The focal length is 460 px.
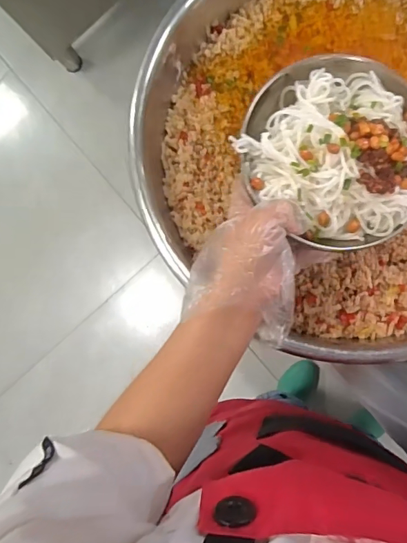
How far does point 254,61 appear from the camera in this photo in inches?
21.79

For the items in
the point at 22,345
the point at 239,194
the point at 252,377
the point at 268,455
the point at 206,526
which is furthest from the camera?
the point at 22,345

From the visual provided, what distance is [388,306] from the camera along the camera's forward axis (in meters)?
0.47

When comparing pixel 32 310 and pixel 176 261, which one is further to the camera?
pixel 32 310

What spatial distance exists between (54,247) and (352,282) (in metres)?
1.28

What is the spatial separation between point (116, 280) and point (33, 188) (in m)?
0.46

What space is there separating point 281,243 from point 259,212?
30mm

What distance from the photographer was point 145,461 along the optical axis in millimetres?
320

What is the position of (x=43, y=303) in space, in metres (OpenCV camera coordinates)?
(-0.513, 0.106, 1.551)

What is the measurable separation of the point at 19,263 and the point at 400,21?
4.447 ft

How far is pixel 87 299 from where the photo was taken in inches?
60.60

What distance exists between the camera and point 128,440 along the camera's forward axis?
1.121ft

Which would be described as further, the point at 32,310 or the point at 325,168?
the point at 32,310

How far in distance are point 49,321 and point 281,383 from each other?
0.78 meters

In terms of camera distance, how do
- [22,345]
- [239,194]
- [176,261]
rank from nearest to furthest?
1. [239,194]
2. [176,261]
3. [22,345]

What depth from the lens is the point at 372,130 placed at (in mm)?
376

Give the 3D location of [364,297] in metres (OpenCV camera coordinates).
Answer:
(0.170, 0.028, 0.470)

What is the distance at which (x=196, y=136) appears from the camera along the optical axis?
1.798 ft

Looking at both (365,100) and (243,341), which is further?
(365,100)

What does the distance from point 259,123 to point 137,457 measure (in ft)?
1.00

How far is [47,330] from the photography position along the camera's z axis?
60.78 inches

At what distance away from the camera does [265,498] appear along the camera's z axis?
0.26 meters

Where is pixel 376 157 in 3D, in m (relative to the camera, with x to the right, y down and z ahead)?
(0.146, -0.095, 0.379)
